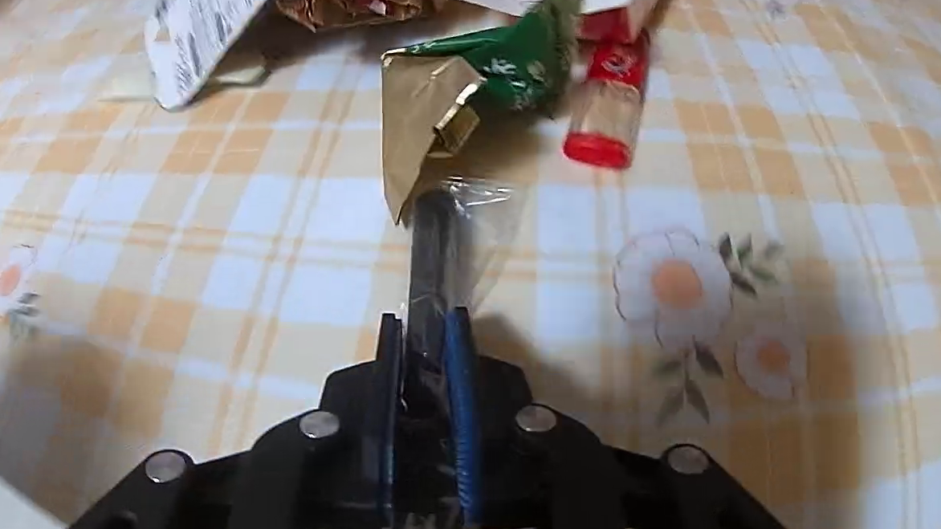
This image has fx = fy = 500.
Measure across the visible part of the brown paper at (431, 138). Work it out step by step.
Real size: about 2.7 cm
Endpoints: (382, 138), (467, 138)
Size in pixels = 467 - 382 = 85 px
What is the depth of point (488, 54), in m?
0.150
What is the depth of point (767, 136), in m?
0.161
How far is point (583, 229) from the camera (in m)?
0.148
